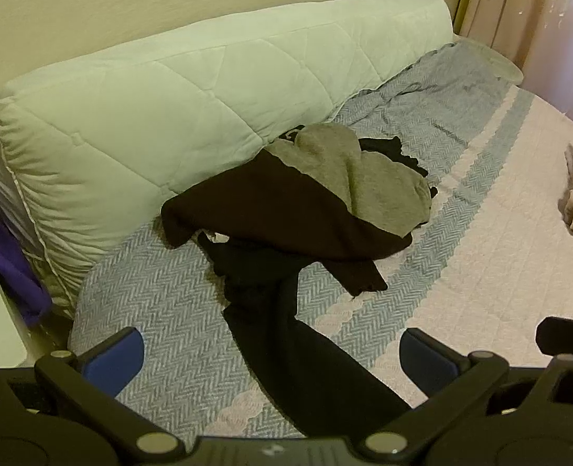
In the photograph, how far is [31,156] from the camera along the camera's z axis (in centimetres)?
40.2

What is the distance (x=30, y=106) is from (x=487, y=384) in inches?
20.04

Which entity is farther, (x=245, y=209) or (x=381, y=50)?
(x=381, y=50)

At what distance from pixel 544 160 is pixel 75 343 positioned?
3.732ft

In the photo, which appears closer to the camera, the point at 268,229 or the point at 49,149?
the point at 49,149

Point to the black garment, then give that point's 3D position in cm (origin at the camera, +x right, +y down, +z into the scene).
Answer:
(309, 376), at (2.7, 16.1, 41.8)

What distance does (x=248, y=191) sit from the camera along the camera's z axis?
55.7cm

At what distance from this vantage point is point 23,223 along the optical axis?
0.47 metres

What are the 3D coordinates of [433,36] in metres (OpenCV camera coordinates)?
(0.454, -0.598, 1.026)

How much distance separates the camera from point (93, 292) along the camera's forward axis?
19.00 inches

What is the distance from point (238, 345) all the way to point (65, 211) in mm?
287

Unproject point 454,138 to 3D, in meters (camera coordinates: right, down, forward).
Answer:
(0.399, -0.224, 0.848)

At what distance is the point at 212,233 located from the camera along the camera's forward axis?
52.2 cm

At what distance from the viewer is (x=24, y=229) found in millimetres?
479

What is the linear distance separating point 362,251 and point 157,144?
0.32 meters

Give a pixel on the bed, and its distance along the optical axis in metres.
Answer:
[518, 218], 0.721 metres

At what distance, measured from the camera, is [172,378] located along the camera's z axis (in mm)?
417

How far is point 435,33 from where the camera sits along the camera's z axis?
3.399ft

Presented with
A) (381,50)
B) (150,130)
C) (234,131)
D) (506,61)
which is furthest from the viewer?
(506,61)
